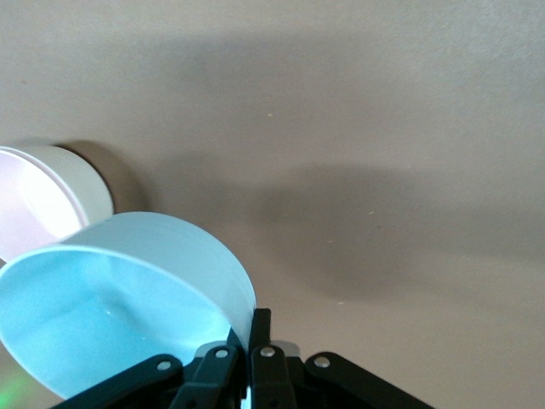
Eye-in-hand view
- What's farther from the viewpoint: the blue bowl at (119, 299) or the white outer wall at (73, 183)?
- I think the white outer wall.
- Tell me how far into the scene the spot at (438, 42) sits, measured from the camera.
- Around 18.3 cm.
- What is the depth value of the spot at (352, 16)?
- Approximately 18.8 cm.
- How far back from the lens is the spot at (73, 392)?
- 15.7 cm or so.
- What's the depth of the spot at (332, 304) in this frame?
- Somewhere near 28.0 cm.
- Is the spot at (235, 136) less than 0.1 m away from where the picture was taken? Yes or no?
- No.
